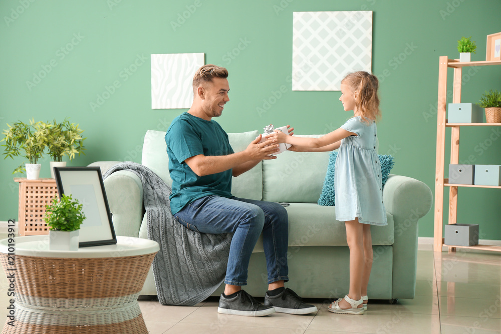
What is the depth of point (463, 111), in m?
3.383
